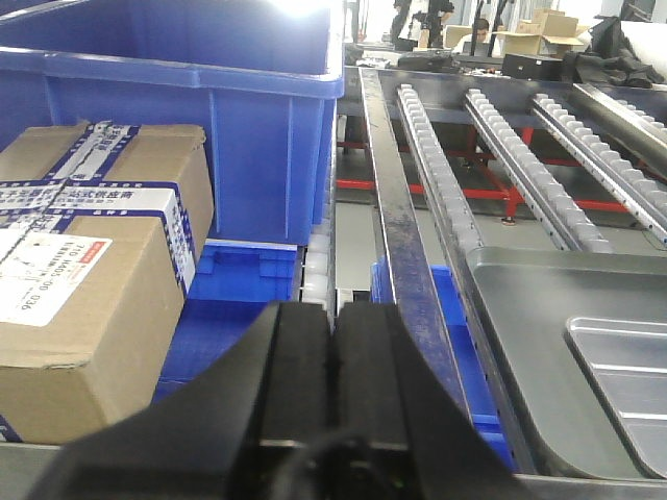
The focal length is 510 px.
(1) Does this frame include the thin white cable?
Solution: nope
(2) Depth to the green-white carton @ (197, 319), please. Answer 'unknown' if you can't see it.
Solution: unknown
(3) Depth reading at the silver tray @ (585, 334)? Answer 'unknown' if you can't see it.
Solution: That's 16.5 inches.
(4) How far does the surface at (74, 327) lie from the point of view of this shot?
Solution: Approximately 10.1 inches.
